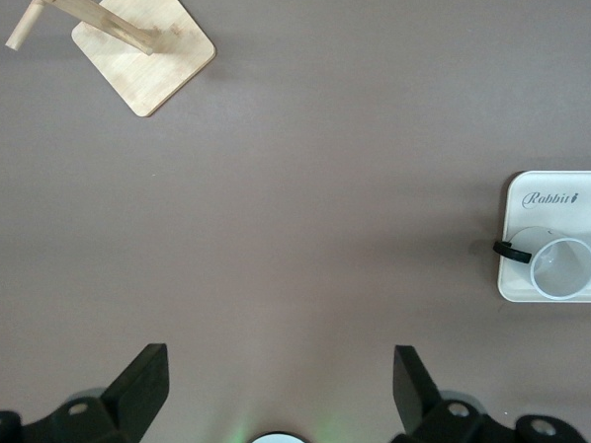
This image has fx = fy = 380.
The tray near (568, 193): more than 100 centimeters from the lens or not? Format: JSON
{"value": false}
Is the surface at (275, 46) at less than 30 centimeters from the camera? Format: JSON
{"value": false}
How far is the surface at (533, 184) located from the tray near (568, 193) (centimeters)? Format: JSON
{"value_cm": 6.1}
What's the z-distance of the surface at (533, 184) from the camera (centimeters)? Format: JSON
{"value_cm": 59.7}
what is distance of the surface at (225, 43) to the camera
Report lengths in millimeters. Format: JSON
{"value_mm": 580}
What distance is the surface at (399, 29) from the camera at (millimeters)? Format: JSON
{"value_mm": 563}
